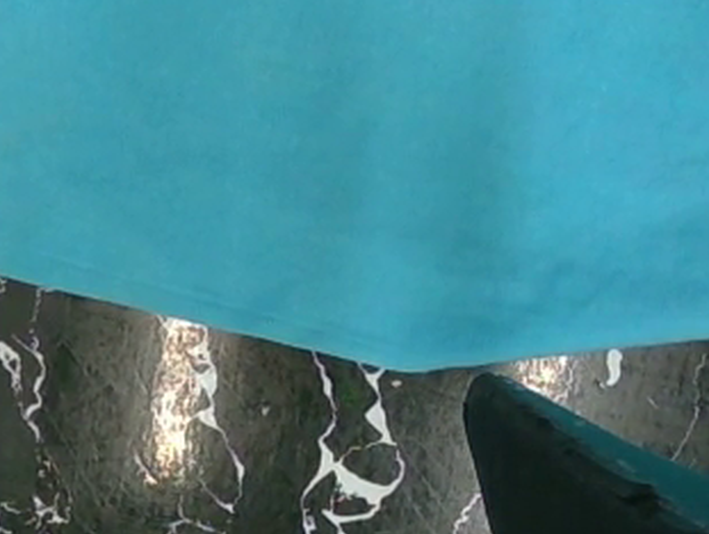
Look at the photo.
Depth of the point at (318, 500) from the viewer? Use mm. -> about 267 millimetres
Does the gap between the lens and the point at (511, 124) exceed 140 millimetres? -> yes
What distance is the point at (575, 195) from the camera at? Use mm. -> about 251 millimetres
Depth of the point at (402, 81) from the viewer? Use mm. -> about 250 millimetres
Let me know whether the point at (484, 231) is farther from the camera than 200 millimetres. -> yes
